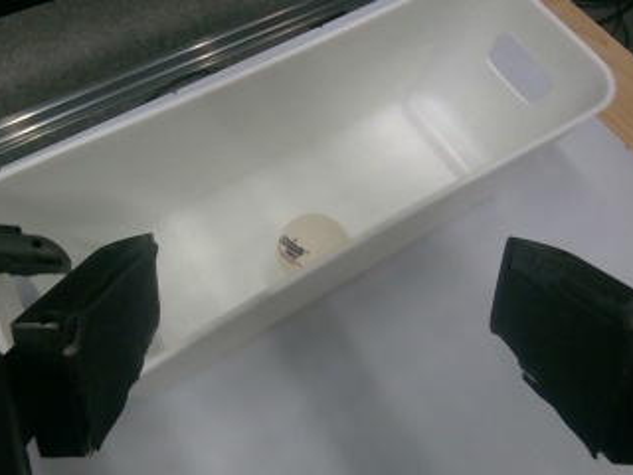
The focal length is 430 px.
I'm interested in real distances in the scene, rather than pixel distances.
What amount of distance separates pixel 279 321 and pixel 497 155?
17.0 cm

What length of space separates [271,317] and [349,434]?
0.077 m

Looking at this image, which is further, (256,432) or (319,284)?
(256,432)

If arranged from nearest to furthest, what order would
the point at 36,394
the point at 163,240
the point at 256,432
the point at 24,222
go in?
the point at 36,394 → the point at 24,222 → the point at 256,432 → the point at 163,240

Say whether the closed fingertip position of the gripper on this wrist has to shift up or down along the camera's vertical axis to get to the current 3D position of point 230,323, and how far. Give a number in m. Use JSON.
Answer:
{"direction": "down", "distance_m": 0.025}

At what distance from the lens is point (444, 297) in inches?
10.27

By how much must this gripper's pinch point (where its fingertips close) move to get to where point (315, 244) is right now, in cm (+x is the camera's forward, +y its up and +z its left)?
(10.5, 0.3, 0.1)

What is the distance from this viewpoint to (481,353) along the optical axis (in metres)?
0.251

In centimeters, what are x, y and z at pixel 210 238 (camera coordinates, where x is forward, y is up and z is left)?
(25.8, -0.1, 6.5)

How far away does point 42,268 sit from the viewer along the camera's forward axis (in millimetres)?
144

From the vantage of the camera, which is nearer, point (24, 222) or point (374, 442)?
point (24, 222)

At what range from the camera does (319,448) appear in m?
0.223

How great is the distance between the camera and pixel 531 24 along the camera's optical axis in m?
0.225

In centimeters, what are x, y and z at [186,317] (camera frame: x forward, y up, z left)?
(23.9, -4.5, 7.4)

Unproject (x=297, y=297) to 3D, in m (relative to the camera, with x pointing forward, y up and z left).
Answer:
(0.201, -0.028, 0.009)

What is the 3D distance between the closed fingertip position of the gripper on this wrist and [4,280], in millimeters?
131

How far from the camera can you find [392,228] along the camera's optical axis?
0.584 ft

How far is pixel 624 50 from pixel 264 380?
39.4 centimetres

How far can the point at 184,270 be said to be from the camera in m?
0.249

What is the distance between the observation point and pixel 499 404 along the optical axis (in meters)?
0.242

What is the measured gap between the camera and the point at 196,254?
0.831ft

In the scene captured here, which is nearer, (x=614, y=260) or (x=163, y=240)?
(x=163, y=240)

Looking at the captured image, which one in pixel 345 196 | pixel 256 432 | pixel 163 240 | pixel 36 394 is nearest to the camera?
pixel 36 394

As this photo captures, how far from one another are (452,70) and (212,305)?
20.6 cm

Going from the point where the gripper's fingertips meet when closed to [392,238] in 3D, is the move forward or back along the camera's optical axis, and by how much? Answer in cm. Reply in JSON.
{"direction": "forward", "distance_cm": 9.4}

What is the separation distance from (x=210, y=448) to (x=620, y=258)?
270 millimetres

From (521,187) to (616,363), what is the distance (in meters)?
0.251
